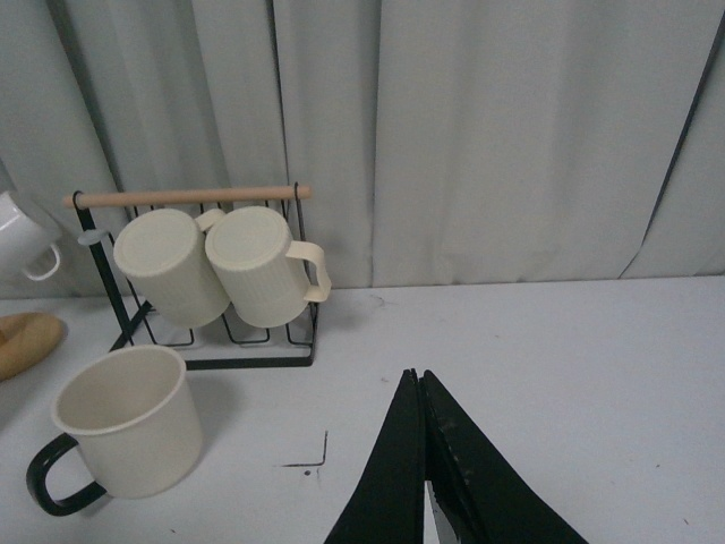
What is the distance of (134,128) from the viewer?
477mm

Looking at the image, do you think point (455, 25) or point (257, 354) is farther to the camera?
point (257, 354)

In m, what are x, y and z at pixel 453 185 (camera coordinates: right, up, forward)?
(0.103, 0.105, 0.515)

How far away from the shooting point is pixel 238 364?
1.583 feet

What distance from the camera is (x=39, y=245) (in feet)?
1.55

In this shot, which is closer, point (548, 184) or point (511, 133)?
point (511, 133)

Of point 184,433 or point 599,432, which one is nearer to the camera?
point 184,433

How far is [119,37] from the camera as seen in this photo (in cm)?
40.5

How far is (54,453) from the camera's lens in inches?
12.05

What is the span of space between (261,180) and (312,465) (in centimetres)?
29.7

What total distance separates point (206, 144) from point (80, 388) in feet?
0.88

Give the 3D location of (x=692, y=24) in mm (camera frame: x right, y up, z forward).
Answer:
(308, 237, 419)

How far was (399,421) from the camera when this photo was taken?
0.263 ft

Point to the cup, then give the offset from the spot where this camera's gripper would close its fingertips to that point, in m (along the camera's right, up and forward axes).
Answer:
[131, 425], offset (-0.166, -0.079, 0.207)

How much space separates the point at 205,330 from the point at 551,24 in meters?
0.48

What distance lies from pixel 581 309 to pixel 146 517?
51.1 centimetres

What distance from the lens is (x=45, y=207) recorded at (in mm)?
513

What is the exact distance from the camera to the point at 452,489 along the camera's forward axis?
0.07 m
